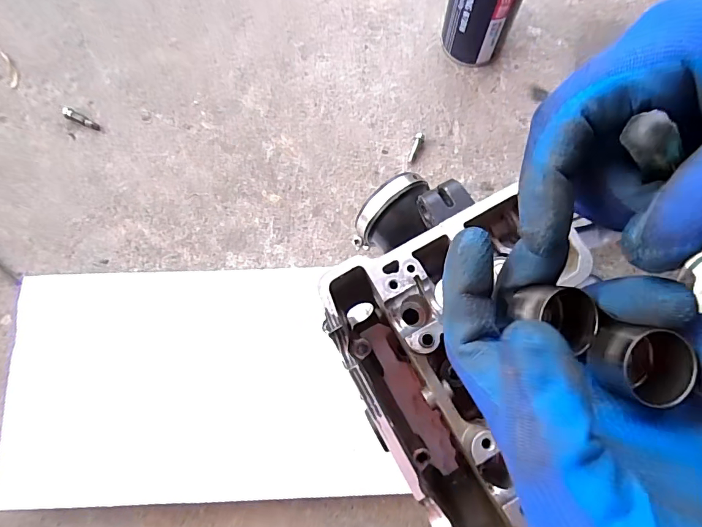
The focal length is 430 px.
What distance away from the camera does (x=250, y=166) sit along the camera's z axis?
390 mm

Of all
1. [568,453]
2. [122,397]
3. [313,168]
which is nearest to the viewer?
[568,453]

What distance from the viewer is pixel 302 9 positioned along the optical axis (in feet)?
1.39

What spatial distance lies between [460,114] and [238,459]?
0.34 m

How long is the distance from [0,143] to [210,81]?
0.635 ft

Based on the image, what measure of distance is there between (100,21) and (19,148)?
0.14 metres

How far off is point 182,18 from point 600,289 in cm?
43.7

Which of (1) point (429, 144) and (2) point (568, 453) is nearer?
(2) point (568, 453)

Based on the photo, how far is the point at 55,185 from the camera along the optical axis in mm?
382

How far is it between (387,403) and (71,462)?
0.770 ft

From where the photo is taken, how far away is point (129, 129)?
1.297 feet

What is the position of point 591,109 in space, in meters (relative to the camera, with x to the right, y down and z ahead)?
(0.079, -0.050, 0.143)

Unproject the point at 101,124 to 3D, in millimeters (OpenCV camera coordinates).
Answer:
(-227, -126, 395)

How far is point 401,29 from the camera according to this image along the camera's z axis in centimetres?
41.7

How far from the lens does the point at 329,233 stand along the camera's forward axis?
0.38 meters

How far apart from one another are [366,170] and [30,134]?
304 mm

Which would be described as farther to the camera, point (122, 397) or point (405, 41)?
point (405, 41)

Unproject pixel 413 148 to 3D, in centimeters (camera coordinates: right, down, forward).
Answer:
(5.6, -10.3, 38.8)

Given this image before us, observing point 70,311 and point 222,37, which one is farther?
point 222,37

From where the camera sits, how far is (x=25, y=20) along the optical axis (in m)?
0.41

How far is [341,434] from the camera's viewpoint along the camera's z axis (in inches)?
12.93

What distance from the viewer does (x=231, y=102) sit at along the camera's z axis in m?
0.40

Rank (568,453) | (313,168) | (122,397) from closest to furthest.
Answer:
(568,453), (122,397), (313,168)
